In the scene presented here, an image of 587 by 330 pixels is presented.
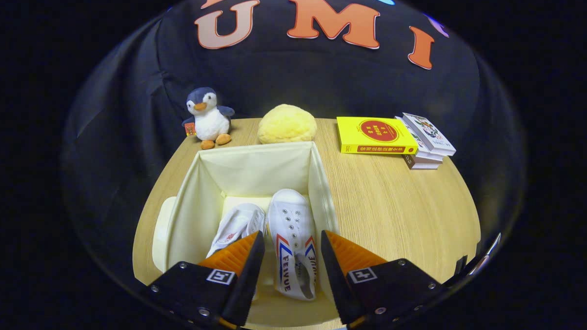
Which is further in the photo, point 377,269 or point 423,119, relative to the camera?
point 423,119

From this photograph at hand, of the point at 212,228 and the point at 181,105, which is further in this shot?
the point at 181,105

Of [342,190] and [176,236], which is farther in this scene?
[342,190]

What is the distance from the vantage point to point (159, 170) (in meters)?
0.700

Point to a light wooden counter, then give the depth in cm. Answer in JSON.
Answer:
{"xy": [394, 206], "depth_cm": 32.0}

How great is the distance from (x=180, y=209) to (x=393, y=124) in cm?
64.3

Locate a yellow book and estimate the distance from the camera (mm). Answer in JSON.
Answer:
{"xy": [374, 135], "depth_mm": 447}

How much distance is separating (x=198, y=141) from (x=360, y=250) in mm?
619

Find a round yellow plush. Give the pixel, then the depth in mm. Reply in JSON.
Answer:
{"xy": [287, 124], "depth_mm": 391}

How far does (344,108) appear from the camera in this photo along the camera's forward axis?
0.634 meters

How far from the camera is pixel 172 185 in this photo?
368 mm

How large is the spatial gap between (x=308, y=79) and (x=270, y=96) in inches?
7.38

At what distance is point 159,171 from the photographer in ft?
2.288

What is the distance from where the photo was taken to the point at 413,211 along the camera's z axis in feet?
0.994

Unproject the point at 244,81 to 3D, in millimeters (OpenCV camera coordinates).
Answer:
(-209, -419, 581)

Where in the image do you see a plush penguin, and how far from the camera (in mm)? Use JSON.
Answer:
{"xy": [208, 116], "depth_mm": 432}

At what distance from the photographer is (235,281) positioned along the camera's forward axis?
0.061m

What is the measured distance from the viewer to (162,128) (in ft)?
2.130

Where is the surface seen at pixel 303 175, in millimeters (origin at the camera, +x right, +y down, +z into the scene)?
(17, 20, 277)

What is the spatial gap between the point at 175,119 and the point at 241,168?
79.2 centimetres

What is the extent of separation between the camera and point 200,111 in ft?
1.305
